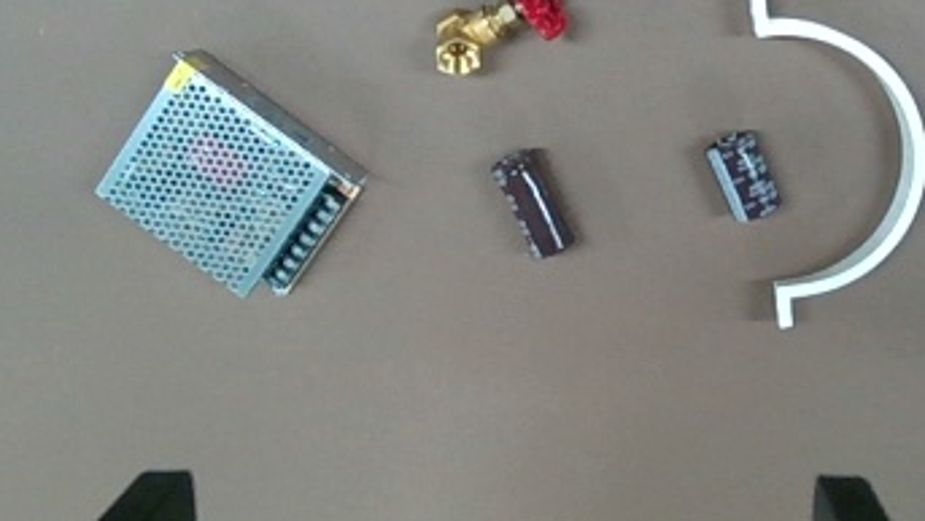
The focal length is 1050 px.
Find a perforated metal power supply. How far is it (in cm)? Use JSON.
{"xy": [222, 174], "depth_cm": 61.5}
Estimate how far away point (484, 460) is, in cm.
67.0
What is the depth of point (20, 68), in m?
0.647
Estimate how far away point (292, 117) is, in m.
0.639
